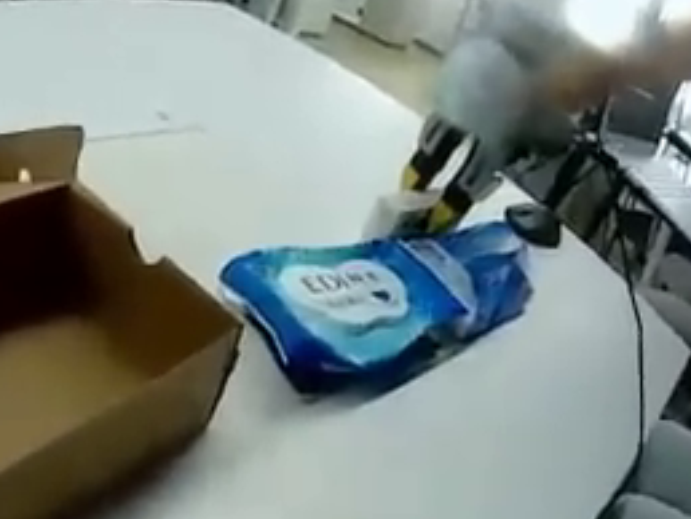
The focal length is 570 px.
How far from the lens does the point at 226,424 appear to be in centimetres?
33.2

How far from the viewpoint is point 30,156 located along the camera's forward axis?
353 mm

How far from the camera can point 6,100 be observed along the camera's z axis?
54.9 cm

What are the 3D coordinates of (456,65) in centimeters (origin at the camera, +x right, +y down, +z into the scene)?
(9.3, -15.0, 42.0)

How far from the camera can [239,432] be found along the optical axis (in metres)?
0.331

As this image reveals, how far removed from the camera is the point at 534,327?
55.6 cm

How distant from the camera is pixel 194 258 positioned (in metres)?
0.445

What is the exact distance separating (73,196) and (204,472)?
0.186 m

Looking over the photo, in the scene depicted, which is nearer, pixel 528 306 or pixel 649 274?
pixel 528 306

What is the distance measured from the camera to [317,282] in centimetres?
41.7

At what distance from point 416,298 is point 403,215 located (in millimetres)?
89

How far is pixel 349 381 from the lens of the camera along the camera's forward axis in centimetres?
39.1

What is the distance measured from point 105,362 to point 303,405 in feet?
0.439

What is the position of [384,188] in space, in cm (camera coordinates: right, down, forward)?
(4.8, -8.4, 67.1)

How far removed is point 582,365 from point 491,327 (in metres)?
0.120

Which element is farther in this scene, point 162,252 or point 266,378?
point 162,252

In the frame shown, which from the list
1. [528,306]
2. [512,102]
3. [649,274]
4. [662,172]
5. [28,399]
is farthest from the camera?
[649,274]

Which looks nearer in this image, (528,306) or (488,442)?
(488,442)

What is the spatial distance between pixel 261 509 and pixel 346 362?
0.372ft

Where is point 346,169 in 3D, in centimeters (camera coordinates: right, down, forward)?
(0.4, -10.6, 67.0)

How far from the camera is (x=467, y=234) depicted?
53.0 centimetres

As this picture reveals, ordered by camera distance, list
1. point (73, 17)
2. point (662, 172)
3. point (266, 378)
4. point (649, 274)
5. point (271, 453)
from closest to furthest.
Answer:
point (271, 453)
point (266, 378)
point (73, 17)
point (662, 172)
point (649, 274)

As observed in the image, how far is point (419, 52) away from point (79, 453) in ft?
16.031
